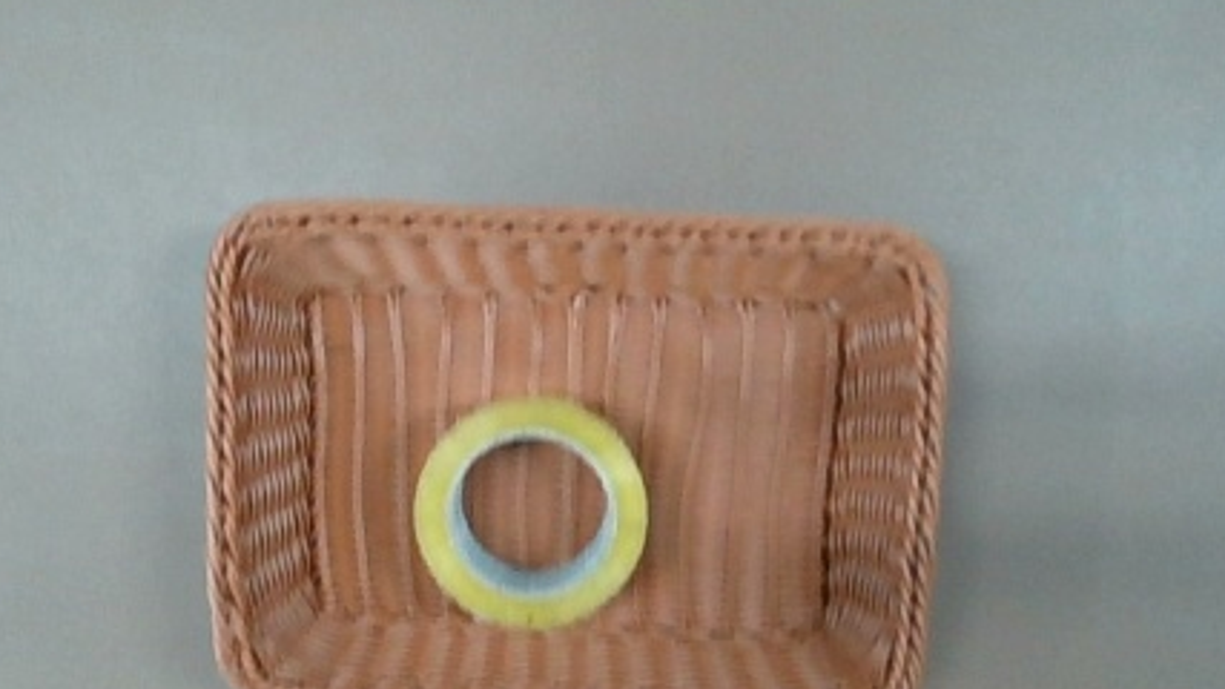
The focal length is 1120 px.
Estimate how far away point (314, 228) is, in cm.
51.9
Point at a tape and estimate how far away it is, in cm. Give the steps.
Position in the image: (448, 529)
Edges: (414, 513), (646, 513)
Span in pixels = 646 − 414 = 232 px
True span ≈ 11.4 cm
Depth = focal length × true span / span in pixels = 1120 × 11.4 / 232 = 55.0 cm
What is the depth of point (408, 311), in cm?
57.7
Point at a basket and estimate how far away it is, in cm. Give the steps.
Position in the image: (569, 231)
Edges: (208, 451), (936, 486)
Span in pixels = √((936 − 208)² + (486 − 451)²) = 729 px
True span ≈ 34.6 cm
Depth = focal length × true span / span in pixels = 1120 × 34.6 / 729 = 53.2 cm
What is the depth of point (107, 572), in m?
0.603
